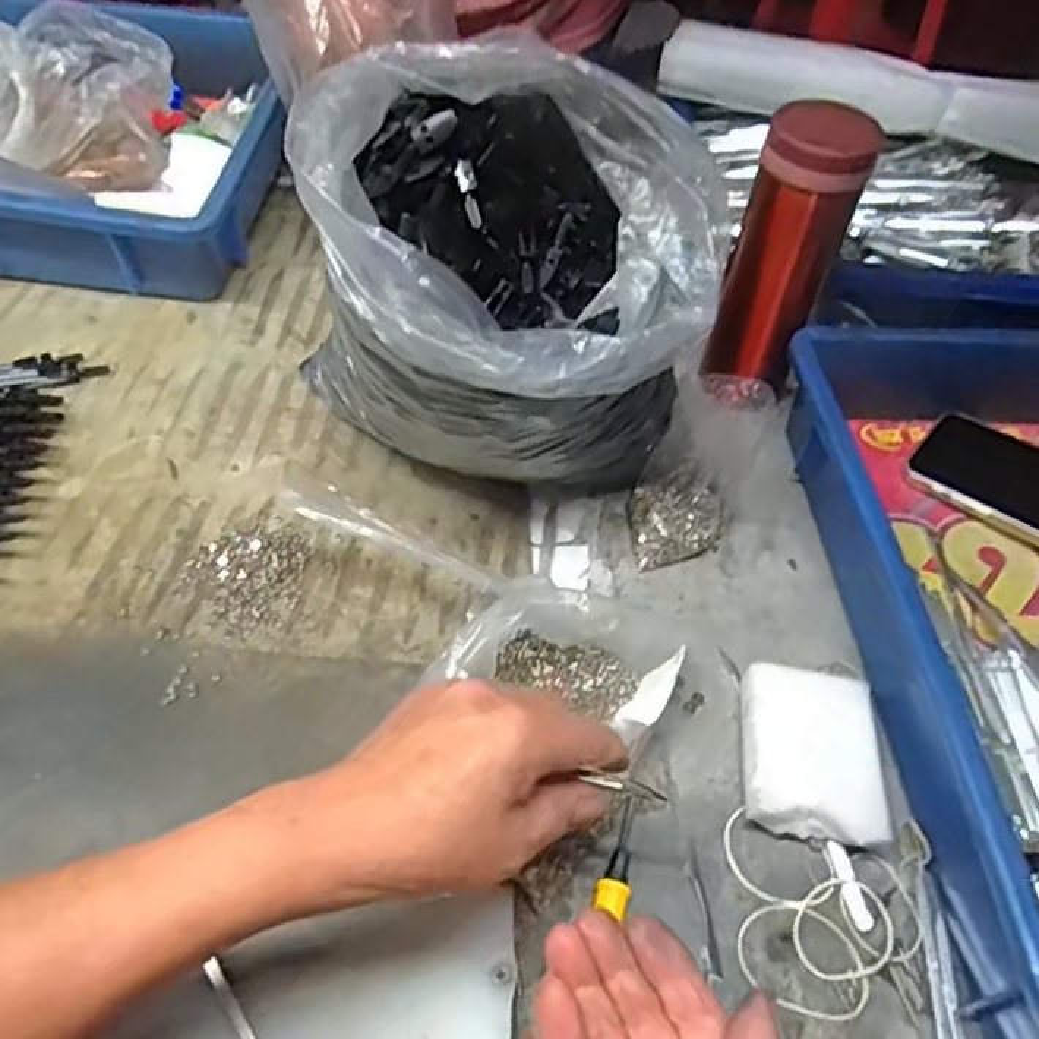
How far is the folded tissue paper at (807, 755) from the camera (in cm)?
40.9
